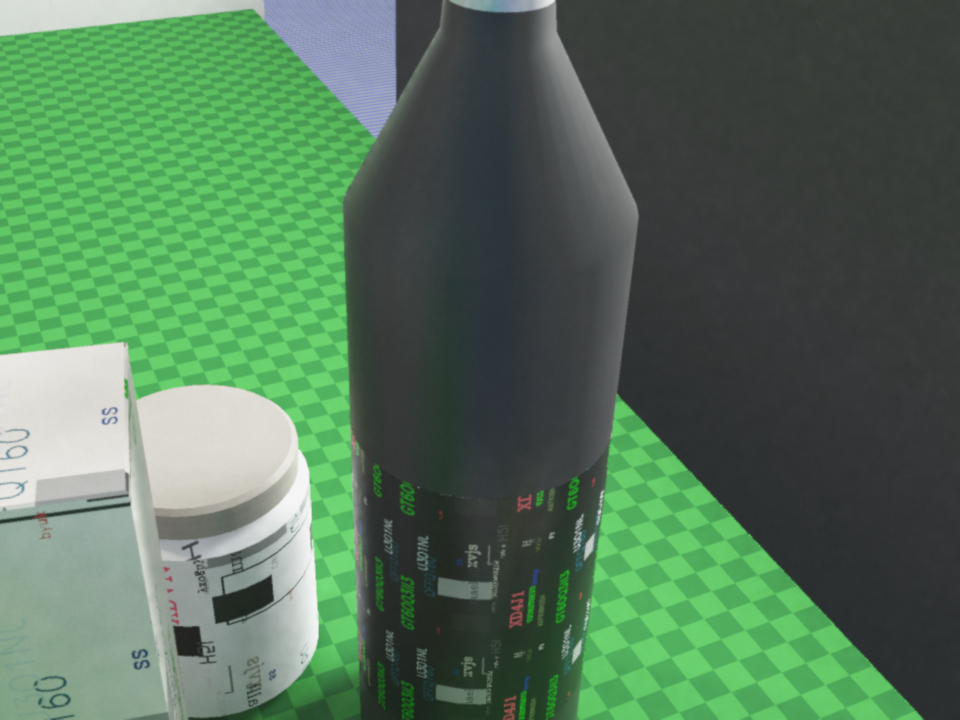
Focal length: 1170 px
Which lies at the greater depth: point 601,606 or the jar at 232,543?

point 601,606

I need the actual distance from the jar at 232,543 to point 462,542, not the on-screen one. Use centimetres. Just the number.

10.2

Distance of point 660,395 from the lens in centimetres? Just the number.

95.5

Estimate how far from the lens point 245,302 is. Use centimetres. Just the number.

73.8

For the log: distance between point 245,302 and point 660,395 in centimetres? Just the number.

37.2

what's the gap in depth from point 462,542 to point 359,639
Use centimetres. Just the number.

7.1

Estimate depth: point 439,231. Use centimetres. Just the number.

31.4

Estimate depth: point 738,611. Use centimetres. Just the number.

53.4

